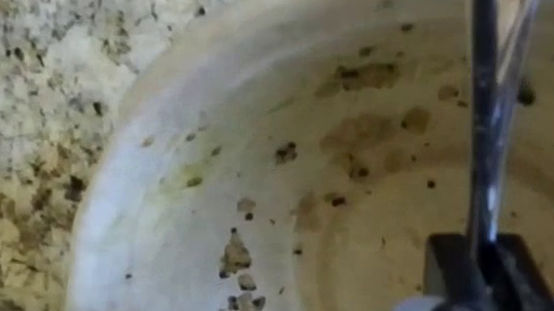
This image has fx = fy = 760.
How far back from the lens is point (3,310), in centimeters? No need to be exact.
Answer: Roughly 32 cm
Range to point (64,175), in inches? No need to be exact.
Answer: Roughly 12 in
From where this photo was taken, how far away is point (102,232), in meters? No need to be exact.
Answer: Roughly 0.20 m
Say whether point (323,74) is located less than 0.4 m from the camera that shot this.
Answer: Yep
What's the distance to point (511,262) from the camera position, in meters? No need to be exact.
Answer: Roughly 0.15 m
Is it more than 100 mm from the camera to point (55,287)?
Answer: Yep
